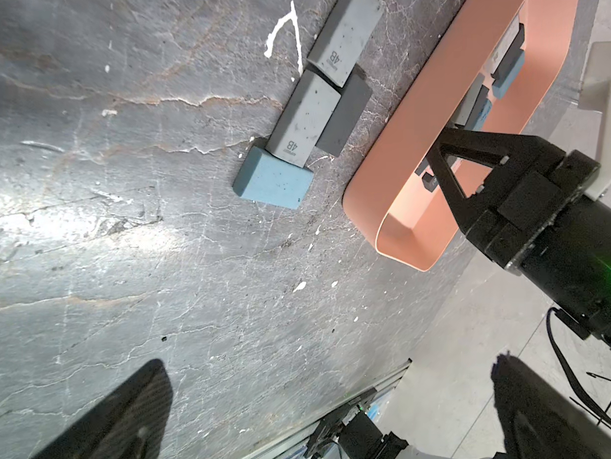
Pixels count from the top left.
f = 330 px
From the dark eraser at (x=355, y=94), which vertical direction in the image leads to the light blue eraser at (x=270, y=181)? Say up or down. down
Is the width of the light blue eraser at (x=270, y=181) shorter than 5.1 cm? Yep.
